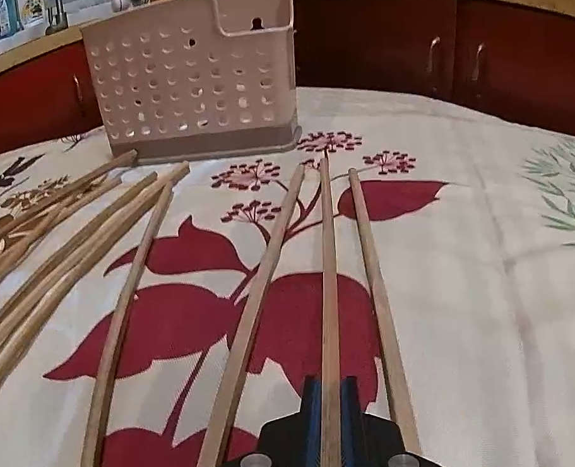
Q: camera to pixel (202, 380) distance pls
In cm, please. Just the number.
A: 14.5
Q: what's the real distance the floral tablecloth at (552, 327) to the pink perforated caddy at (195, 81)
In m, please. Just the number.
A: 0.300
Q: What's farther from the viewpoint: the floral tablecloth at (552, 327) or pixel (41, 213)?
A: pixel (41, 213)
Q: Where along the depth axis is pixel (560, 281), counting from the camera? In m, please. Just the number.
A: 0.167
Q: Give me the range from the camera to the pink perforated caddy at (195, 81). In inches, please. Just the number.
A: 11.7
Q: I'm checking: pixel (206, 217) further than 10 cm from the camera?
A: Yes.
